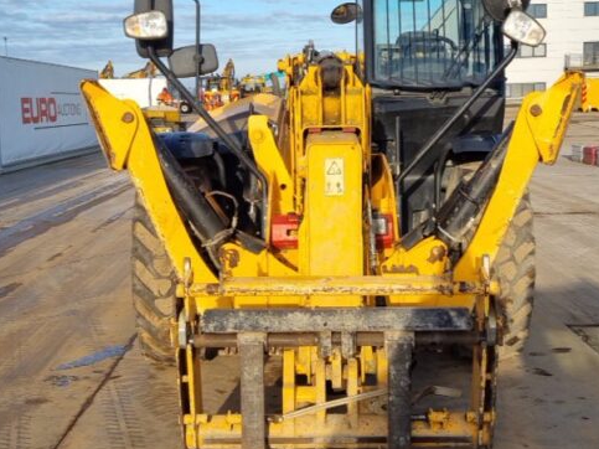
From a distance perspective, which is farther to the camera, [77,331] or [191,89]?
[77,331]

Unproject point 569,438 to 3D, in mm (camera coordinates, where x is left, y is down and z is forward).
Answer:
(-1435, 1135, 4654)

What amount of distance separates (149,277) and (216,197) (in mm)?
739

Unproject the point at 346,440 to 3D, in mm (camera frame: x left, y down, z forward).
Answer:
(-227, 1042, 4236)

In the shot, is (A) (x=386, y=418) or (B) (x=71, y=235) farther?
(B) (x=71, y=235)

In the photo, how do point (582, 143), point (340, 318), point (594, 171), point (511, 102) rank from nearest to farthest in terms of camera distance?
point (340, 318)
point (594, 171)
point (582, 143)
point (511, 102)

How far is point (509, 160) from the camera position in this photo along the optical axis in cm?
449

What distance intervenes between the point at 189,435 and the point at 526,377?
93.9 inches

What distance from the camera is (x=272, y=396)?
5.16m

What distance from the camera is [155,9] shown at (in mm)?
4376

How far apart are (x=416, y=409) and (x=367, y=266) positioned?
0.93 m

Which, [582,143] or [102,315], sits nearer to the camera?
[102,315]

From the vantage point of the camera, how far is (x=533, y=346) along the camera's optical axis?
6.29m

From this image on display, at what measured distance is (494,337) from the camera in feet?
13.3

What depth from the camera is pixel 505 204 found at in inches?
178

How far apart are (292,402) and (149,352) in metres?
1.77

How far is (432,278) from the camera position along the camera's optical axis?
4.20 meters

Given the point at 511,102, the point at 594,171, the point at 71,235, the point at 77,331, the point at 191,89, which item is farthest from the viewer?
the point at 511,102

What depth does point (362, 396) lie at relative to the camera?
14.0 ft

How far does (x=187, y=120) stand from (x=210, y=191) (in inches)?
1175

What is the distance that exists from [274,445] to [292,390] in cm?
28

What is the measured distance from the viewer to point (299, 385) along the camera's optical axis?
4889 millimetres

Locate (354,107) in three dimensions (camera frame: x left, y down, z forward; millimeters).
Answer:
(-319, -683, 5188)
